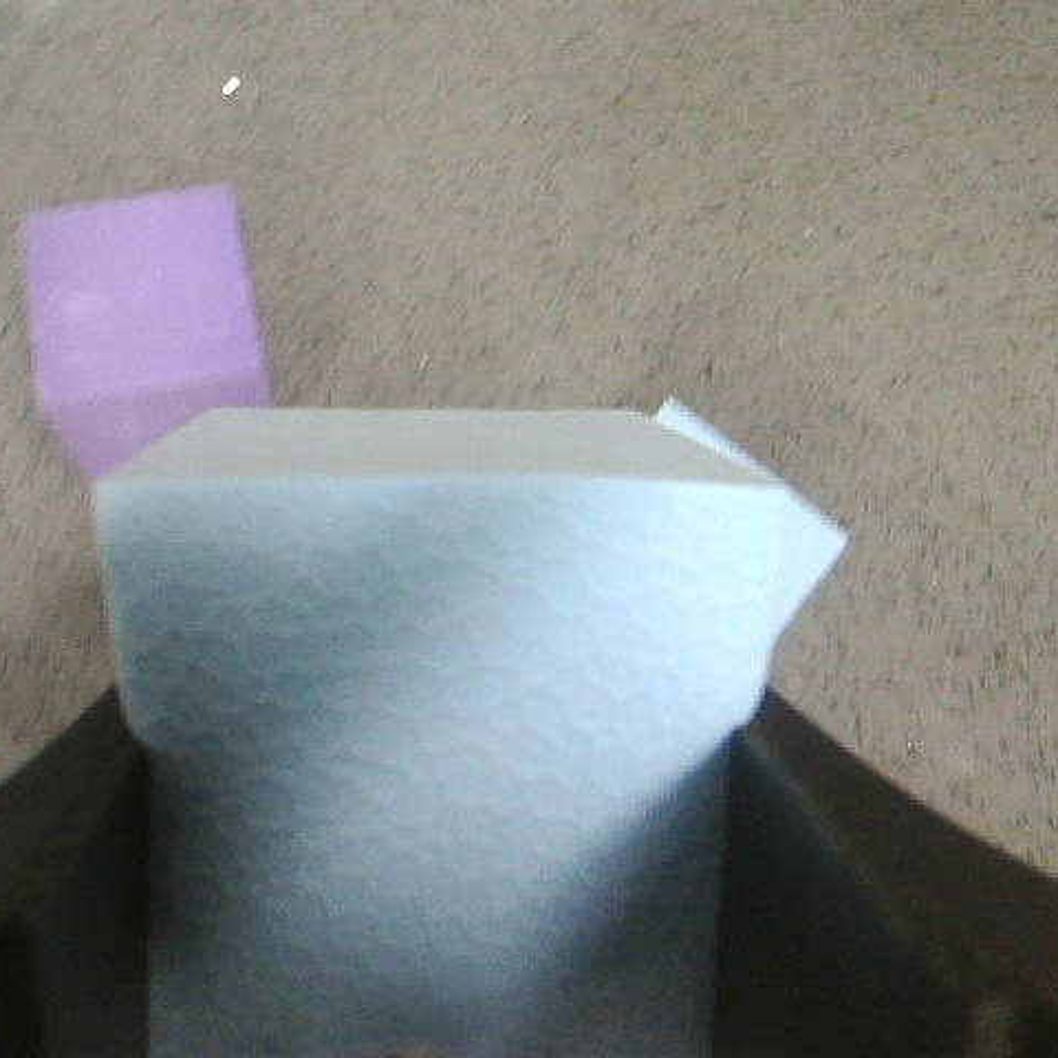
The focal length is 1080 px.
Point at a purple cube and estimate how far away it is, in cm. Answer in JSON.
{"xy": [146, 331], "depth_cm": 29.4}
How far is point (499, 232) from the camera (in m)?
0.384
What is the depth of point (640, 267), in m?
0.382
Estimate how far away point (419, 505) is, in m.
0.088
